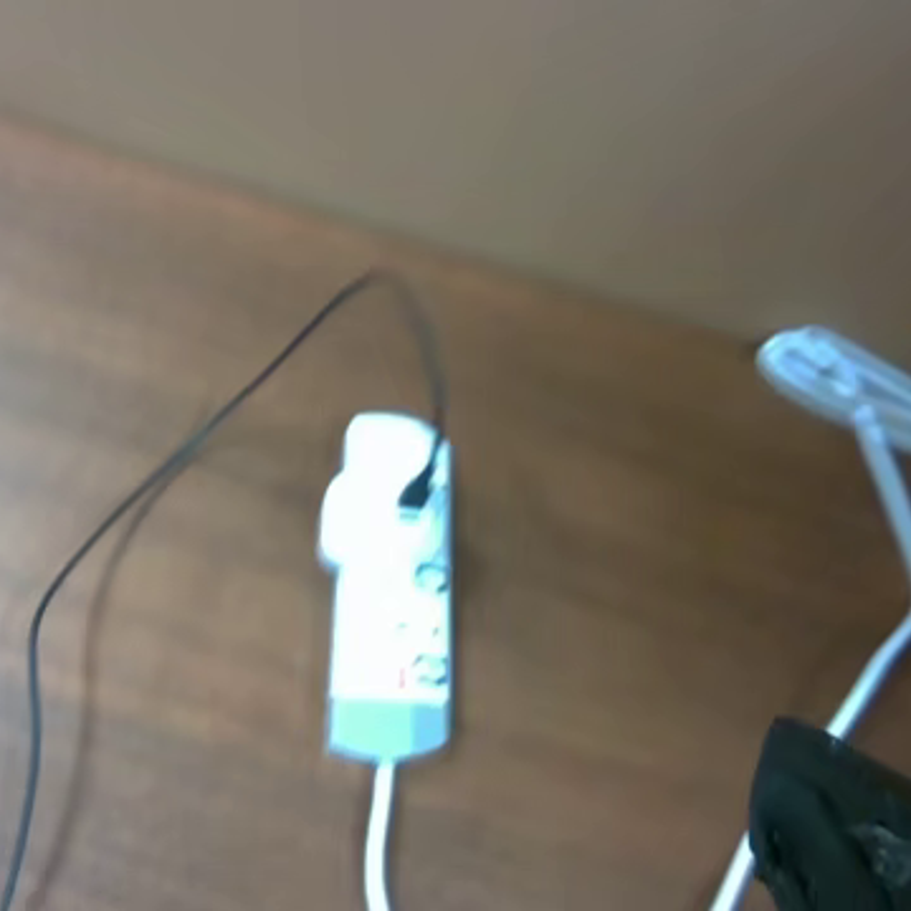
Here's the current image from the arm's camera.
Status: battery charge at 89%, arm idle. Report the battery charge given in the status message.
89%
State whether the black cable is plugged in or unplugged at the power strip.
plugged in
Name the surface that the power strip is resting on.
a brown wood-look surface
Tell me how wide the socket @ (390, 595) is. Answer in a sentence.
The span of the socket @ (390, 595) from edge to edge is 7.1 cm.
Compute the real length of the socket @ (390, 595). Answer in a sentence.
The actual length of the socket @ (390, 595) is close to 21.2 cm.
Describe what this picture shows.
A blurry view of a white power strip with a black cable plugged into it on a brown wood-look surface, with a coiled white cord to the right, a plain wall behind and a dark gripper part in the lower right corner.
